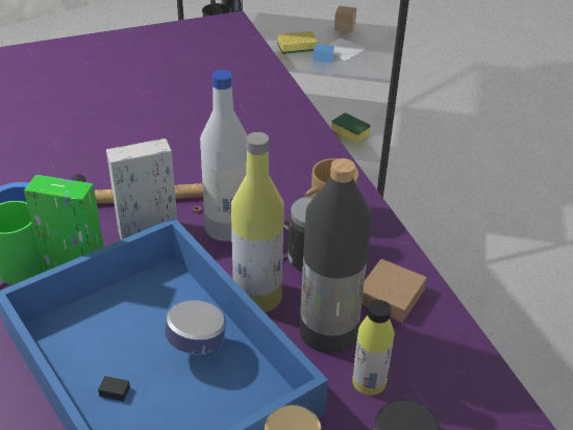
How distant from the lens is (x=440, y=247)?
2733 mm

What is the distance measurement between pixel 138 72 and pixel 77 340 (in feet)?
2.617

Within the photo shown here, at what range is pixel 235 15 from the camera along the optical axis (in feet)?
6.597

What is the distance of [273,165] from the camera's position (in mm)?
1520

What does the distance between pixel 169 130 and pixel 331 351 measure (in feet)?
2.142

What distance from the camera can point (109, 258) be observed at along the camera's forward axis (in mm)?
1224

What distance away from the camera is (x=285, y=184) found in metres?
1.473

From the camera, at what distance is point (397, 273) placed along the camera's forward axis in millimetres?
1258

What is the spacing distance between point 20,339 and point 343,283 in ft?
1.494

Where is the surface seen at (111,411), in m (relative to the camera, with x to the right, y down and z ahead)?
(-0.238, 0.268, 1.071)

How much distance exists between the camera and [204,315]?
3.674ft

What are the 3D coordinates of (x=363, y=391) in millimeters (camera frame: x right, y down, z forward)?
(107, 248, 1108)

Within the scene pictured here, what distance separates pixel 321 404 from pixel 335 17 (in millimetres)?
1440

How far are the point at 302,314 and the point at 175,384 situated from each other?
0.207 m

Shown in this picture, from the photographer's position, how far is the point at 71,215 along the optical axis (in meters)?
1.173

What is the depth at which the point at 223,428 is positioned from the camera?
1056 millimetres

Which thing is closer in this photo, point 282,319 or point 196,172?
point 282,319

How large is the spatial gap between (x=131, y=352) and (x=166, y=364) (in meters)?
0.057

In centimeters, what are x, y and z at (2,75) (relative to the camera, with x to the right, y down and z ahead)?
(-63.4, -31.2, 175.6)
